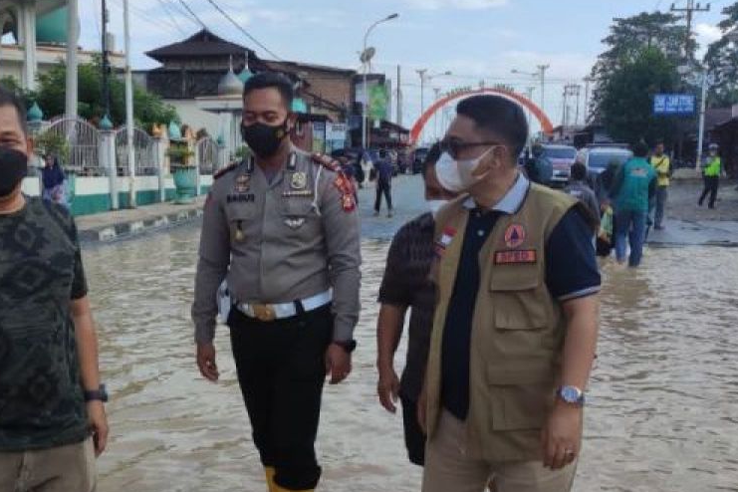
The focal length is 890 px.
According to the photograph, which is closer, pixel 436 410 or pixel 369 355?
pixel 436 410

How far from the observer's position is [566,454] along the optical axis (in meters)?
2.53

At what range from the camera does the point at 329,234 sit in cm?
339

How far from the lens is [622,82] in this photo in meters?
52.5

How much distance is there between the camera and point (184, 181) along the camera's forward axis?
2827 centimetres

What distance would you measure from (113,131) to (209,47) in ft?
91.0

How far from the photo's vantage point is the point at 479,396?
8.58ft

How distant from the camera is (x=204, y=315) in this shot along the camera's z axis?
3.59 m

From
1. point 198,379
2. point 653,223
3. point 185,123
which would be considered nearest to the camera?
point 198,379

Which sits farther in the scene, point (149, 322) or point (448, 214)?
point (149, 322)

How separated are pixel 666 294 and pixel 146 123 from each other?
2440cm

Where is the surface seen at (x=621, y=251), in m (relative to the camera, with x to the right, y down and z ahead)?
(3.36, 0.08, 12.22)

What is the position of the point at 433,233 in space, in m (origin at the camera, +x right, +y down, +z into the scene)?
(0.22, -0.04, 3.12)

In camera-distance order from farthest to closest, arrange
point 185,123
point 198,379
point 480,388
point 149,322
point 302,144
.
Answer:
point 185,123, point 149,322, point 198,379, point 302,144, point 480,388

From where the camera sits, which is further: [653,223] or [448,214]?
[653,223]

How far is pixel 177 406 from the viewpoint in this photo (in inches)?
215

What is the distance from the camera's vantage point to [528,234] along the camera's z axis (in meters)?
2.58

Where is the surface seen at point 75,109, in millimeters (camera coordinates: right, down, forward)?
(-6745, -3152, 19943)

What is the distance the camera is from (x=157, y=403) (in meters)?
5.52

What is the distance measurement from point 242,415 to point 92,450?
281 centimetres

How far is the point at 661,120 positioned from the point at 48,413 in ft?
173

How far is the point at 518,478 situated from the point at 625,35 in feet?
250

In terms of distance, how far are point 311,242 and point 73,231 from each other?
3.43ft
